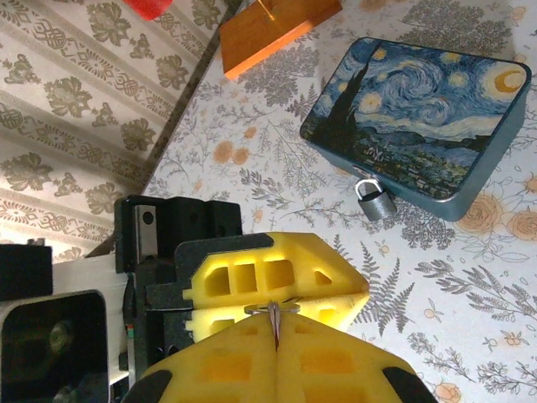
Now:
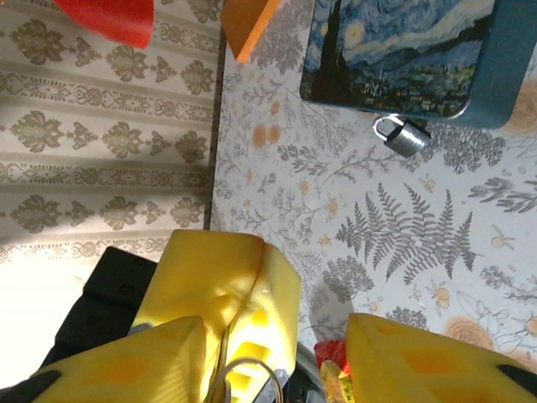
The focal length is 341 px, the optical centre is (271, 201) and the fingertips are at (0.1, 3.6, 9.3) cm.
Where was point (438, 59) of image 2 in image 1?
[440, 152]
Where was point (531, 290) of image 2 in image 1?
[446, 360]
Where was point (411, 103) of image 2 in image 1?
[408, 178]
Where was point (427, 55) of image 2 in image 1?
[431, 145]
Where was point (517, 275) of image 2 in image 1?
[438, 345]
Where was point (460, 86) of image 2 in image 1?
[453, 179]
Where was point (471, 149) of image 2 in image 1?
[426, 231]
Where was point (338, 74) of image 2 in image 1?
[345, 129]
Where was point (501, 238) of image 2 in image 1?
[433, 311]
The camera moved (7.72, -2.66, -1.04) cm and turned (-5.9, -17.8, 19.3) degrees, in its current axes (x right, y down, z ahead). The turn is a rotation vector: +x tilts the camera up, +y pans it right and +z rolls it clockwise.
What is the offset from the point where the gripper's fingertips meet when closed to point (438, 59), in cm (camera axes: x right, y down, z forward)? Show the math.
Match in image 1: (440, 152)
Lens distortion: small
Without the rotation = (440, 152) rotated by (5.9, 17.8, -19.3) degrees = (566, 10)
Disparity in x = 566 − 438 = 128 px
Pixels from centre = 566 − 271 = 295 px
Depth = (focal length × move right − pixels from centre × move ahead) / disparity = (341 × 7.72 − 295 × (-1.04)) / 128 = (2632.52 − (-306.8)) / 128 = 2939.32 / 128 = 23.0 cm
Right of the camera ≈ 11.4 cm
Down from the camera ≈ -9.7 cm
From the fingertips = (right, down, depth) − fingertips = (11.4, -9.7, 23.0) − (0.1, 3.6, 9.3) = (11.3, -13.3, 13.7) cm
Is that point where the fingertips would close? no
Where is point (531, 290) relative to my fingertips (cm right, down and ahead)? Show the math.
Match in image 1: (446, 360)
Lens distortion: small
Without the rotation = (446, 360) rotated by (5.9, 17.8, -19.3) degrees = (652, 255)
Disparity in x = 652 − 531 = 121 px
Pixels from centre = 652 − 271 = 381 px
Depth = (focal length × move right − pixels from centre × move ahead) / disparity = (341 × 7.72 − 381 × (-1.04)) / 121 = (2632.52 − (-396.24)) / 121 = 3028.76 / 121 = 25.0 cm
Right of the camera ≈ 19.4 cm
Down from the camera ≈ 6.7 cm
From the fingertips = (right, down, depth) − fingertips = (19.4, 6.7, 25.0) − (0.1, 3.6, 9.3) = (19.3, 3.1, 15.7) cm
Is that point where the fingertips would close? no
